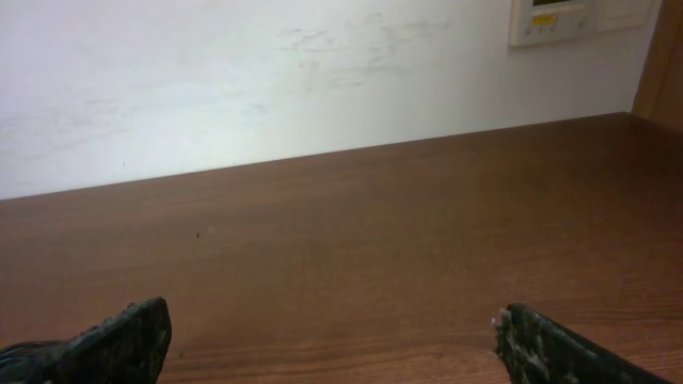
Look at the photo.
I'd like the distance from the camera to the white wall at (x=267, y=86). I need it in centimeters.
Close to 56.4 cm.
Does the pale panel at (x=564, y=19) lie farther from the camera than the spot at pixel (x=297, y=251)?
yes
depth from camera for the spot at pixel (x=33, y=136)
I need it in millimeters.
About 579 mm.
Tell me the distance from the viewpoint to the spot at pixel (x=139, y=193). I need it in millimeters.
I'd estimate 580 mm.
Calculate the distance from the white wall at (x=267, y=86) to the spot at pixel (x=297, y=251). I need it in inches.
Looks like 11.8 in.
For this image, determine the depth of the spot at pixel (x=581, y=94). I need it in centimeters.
Maybe 60.1 cm.
